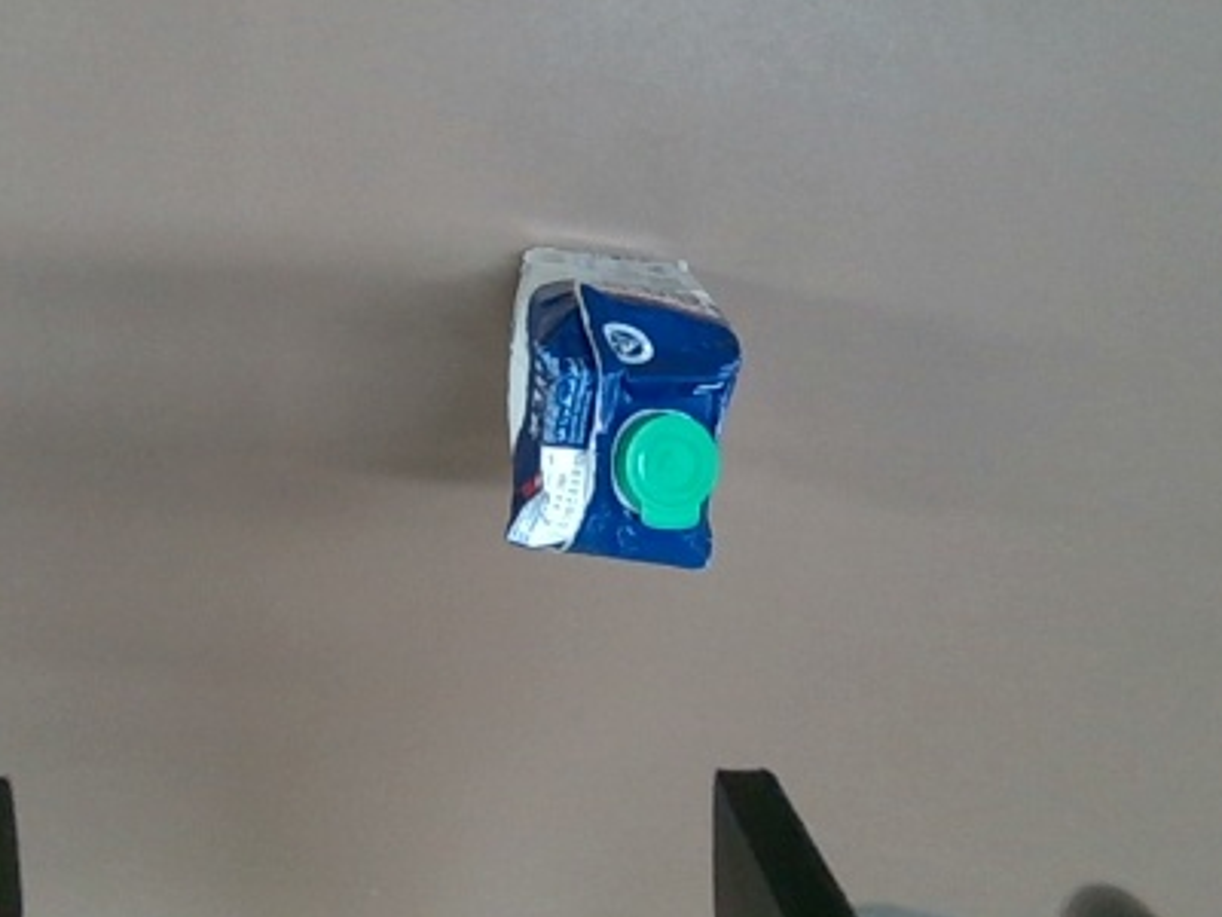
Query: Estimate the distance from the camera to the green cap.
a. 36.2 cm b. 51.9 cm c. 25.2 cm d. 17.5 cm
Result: a
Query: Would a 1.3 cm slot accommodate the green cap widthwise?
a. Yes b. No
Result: b
